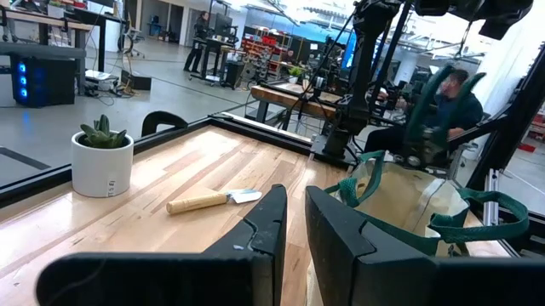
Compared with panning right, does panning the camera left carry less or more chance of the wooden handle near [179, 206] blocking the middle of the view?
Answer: more
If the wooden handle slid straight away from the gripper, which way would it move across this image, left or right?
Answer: left
